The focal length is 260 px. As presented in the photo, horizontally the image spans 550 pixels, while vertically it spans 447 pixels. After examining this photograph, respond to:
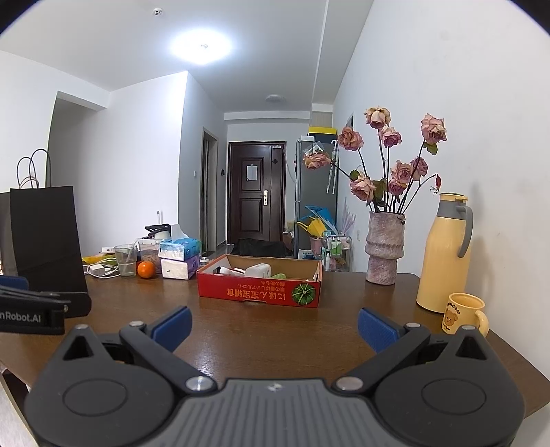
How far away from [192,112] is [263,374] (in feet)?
11.928

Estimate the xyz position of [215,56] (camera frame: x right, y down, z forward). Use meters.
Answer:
(-0.732, -2.310, 2.386)

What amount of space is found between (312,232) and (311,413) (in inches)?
119.96

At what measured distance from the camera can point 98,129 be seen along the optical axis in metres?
2.851

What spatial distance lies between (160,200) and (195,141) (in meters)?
1.037

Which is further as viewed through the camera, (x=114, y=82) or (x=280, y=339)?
(x=114, y=82)

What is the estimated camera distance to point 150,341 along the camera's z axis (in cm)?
7.3

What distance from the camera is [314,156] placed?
68.6 centimetres

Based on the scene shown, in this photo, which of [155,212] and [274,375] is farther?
[155,212]

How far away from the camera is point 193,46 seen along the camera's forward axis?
2088 millimetres

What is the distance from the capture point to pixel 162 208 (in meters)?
3.012

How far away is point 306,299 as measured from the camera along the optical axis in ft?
2.086

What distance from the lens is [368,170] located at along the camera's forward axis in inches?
73.62

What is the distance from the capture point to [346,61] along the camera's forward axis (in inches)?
87.19

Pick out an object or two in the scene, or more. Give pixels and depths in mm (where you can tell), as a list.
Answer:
- red cardboard box (258, 292): 652 mm
- glass (125, 260)
- black paper bag (45, 237)
- yellow thermos (443, 254): 554 mm
- yellow bear mug (464, 313): 427 mm
- orange (145, 269): 793 mm

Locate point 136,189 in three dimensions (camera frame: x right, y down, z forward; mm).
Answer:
(-1845, -774, 2981)

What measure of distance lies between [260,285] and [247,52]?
2943 mm
